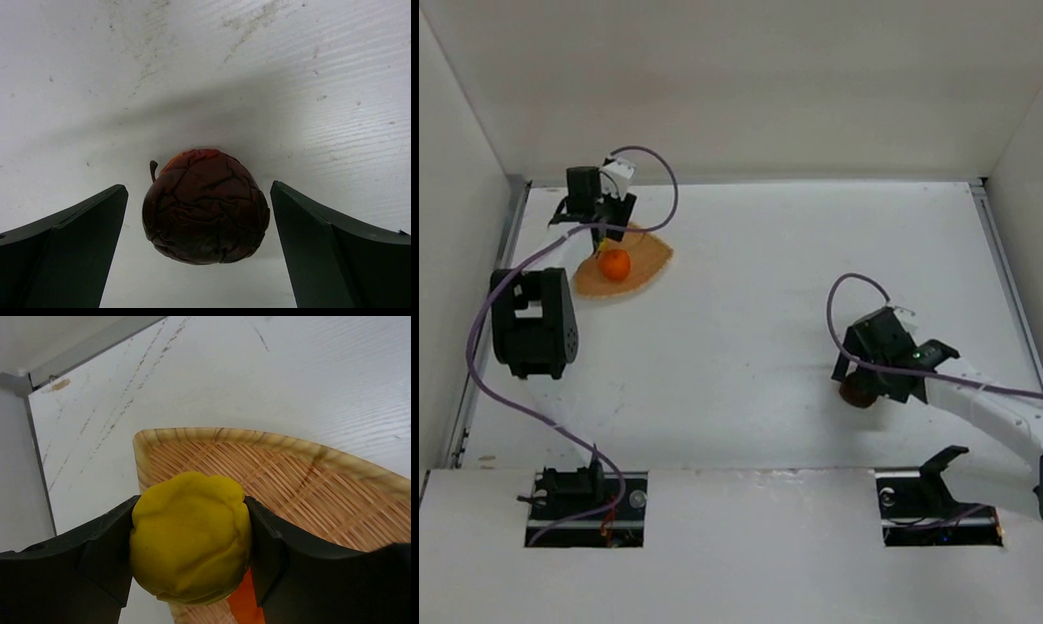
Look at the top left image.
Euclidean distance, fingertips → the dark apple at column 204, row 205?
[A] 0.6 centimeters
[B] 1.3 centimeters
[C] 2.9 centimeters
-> C
